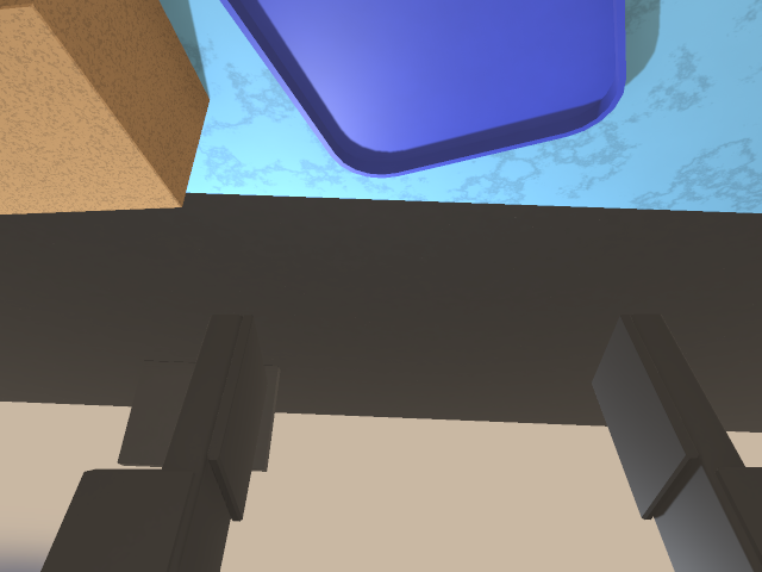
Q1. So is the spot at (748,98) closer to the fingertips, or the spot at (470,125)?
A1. the spot at (470,125)

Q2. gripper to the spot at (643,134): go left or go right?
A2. right

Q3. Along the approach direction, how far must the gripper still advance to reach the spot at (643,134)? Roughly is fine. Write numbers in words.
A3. two hundred ninety-eight millimetres

